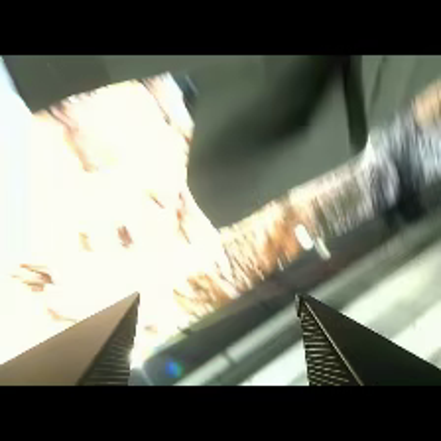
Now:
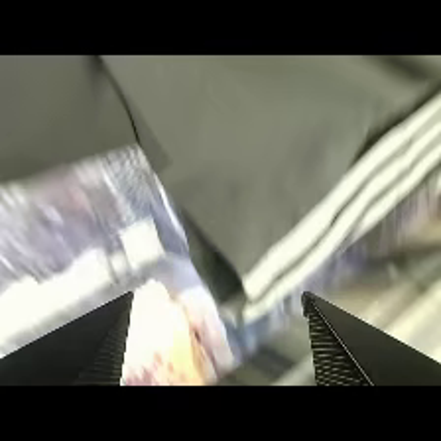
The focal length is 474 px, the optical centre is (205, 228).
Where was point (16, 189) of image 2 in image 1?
[50, 122]
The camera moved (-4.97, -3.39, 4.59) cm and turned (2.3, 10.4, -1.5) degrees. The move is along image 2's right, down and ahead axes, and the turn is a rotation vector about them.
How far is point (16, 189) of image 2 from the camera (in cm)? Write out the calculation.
Same point in image 1: (50, 122)
Lens distortion: small
Corrected for the turn = (50, 122) rotated by (-2.3, -10.4, 1.5) degrees = (-48, 129)
Disparity in x = -48 - 16 = -64 px
Pixels from centre = -48 - 205 = -253 px
Depth = (focal length * move right - pixels from centre * move ahead) / disparity = (474 * (-4.97) - (-253) * 4.59) / (-64) = (-2355.78 - (-1161.27)) / (-64) = -1194.51 / (-64) = 18.7 cm
